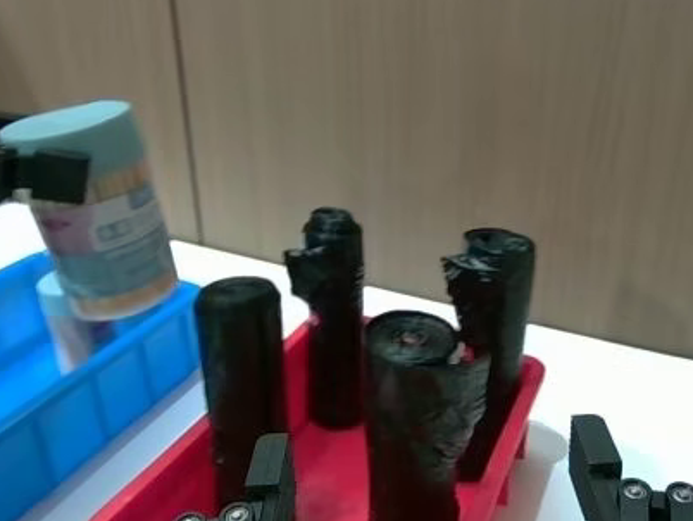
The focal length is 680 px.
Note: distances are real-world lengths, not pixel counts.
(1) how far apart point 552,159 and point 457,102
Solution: 9.6 cm.
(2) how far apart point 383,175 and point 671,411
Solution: 32.6 cm.
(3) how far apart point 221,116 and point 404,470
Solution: 49.0 cm.
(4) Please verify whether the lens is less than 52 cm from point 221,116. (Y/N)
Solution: N.
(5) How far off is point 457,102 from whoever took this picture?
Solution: 58.1 cm.
